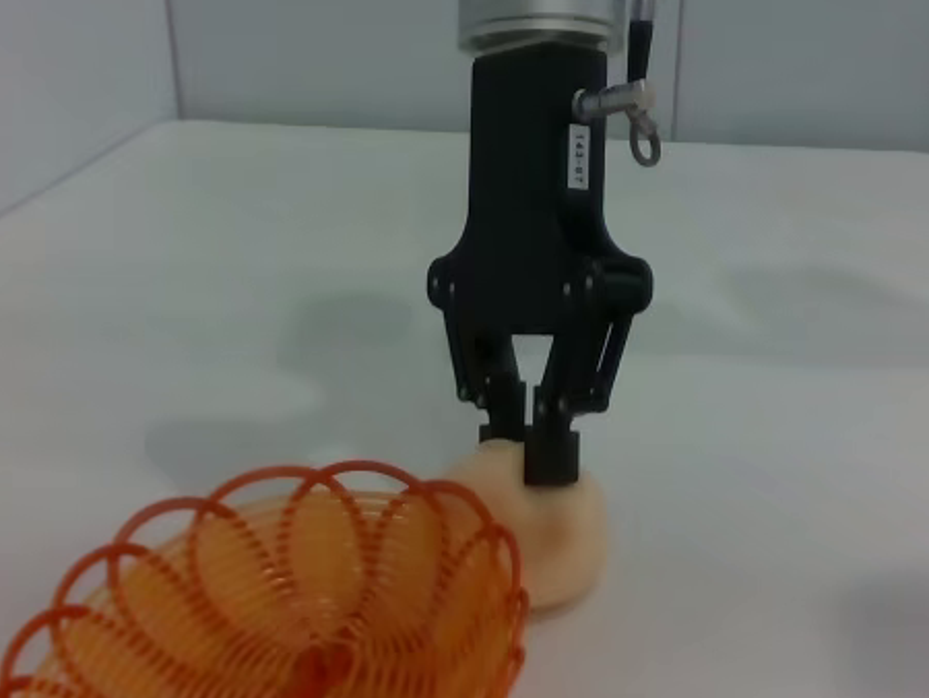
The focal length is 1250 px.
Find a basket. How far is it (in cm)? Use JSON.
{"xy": [323, 630], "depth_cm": 40.4}
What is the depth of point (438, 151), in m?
0.899
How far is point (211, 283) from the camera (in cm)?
68.4
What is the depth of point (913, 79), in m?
0.851
